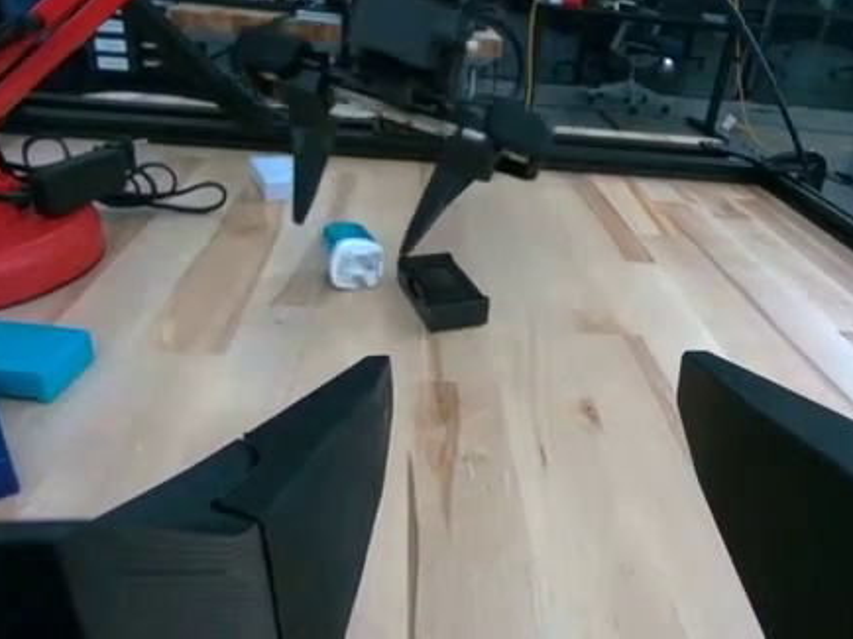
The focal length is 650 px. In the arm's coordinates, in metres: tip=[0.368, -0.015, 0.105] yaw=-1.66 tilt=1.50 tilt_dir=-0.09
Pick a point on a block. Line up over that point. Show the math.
Block: at (28, 356)
Where the gripper would land: below the picture
Error right in the picture ≈ -0.199 m
Error up in the picture ≈ 0.136 m
Picture right, in the arm's axes = (cos(yaw), sin(yaw)) = (cos(-1.66), sin(-1.66)) = (-0.089, -0.996)
Picture up, in the arm's axes = (-sin(yaw), cos(yaw)) = (0.996, -0.089)
Move = error right * picture right + error up * picture up = -0.199 * (-0.089, -0.996) + 0.136 * (0.996, -0.089) = (0.153, 0.186) m
Target = tip + move = (0.368, -0.015) + (0.153, 0.186) = (0.521, 0.171) m
Distance to move = sqrt(0.153^2 + 0.186^2) = 0.241 m
Already lined up (within 0.02 m)? 0.241 >= 0.02, so no
